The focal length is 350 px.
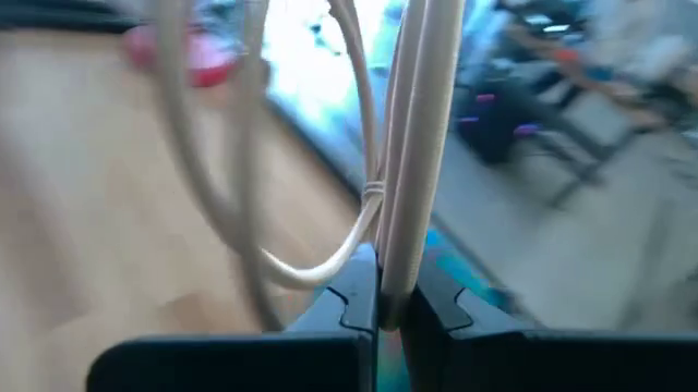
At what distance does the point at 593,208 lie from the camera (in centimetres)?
300.3

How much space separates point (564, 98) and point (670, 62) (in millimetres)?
619

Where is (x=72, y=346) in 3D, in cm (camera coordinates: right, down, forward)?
(-22.1, 11.6, 27.2)

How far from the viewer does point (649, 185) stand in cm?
359.1

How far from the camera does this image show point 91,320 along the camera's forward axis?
28.8cm

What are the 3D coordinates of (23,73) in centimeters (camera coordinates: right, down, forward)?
(-42.0, -15.6, 44.2)

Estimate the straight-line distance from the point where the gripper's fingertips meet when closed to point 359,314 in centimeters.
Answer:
4.7

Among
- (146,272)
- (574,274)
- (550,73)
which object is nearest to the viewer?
(146,272)

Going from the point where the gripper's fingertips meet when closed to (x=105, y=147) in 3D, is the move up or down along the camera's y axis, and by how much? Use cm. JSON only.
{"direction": "up", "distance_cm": 7.8}

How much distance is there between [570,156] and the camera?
285.5 cm

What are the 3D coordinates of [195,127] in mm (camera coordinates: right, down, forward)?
(-217, -94, 477)

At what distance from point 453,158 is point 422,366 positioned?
8.866 ft

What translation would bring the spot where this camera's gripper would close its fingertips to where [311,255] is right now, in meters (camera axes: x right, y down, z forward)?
(-0.064, 0.051, 0.317)

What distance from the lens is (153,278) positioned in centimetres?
33.3

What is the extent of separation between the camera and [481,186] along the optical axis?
2.54 metres

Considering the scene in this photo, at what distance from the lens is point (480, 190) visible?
249.5 cm

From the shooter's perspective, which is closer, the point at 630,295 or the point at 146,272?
the point at 146,272

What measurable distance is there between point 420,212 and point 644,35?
3134 mm

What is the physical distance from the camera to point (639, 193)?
3.48 meters

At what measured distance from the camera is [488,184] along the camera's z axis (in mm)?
2602

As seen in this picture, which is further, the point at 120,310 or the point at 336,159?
the point at 336,159

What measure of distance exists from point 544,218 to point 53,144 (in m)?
2.79

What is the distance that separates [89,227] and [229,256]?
134mm

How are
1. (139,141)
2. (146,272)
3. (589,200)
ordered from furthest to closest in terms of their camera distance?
1. (589,200)
2. (139,141)
3. (146,272)

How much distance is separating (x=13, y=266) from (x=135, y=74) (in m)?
0.34

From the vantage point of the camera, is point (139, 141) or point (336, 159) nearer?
point (139, 141)

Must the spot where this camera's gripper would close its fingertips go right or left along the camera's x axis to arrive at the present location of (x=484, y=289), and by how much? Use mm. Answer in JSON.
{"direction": "right", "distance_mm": 140}
